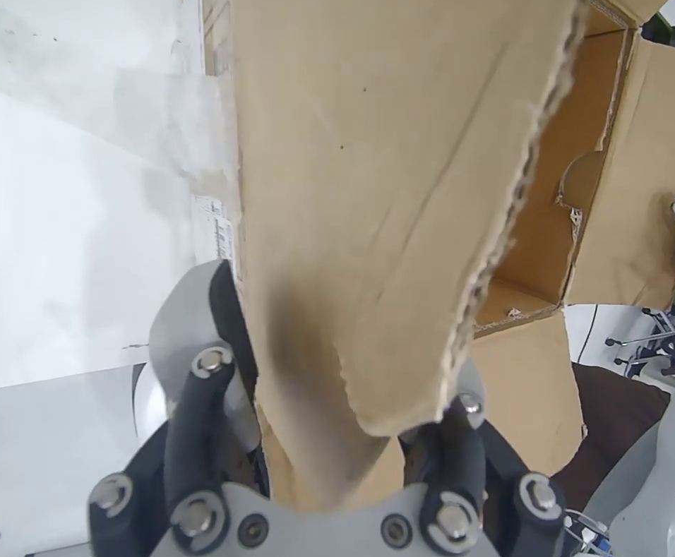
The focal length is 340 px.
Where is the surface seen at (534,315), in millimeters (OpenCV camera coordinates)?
(173, 32, 296)

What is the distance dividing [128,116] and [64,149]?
48 millimetres

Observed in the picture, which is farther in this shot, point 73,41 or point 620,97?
point 620,97

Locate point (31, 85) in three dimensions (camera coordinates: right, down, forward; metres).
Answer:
(-0.197, -0.125, 0.202)

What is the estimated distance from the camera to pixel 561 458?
0.274 metres

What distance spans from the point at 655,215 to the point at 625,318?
10.413ft

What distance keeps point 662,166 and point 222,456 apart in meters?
0.412

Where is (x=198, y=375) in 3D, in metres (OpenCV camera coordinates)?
(-0.035, 0.025, 0.083)

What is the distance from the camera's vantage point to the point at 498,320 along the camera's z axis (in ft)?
0.901

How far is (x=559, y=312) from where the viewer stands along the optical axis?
0.312 m

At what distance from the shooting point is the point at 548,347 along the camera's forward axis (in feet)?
0.956

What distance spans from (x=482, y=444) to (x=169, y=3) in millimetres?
314

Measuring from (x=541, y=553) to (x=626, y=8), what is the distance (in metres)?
0.323

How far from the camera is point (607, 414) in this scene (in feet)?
2.463

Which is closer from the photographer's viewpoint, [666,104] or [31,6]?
[31,6]

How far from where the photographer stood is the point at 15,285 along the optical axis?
228 mm

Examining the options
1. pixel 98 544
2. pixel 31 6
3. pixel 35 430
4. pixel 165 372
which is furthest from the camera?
pixel 35 430

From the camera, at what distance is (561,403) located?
287 mm

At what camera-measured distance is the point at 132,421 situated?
910mm

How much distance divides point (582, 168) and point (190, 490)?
38.8 cm

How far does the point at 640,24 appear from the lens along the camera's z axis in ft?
0.776

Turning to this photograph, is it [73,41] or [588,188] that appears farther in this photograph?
[588,188]

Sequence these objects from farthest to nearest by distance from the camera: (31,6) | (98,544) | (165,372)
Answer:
(31,6) > (165,372) > (98,544)
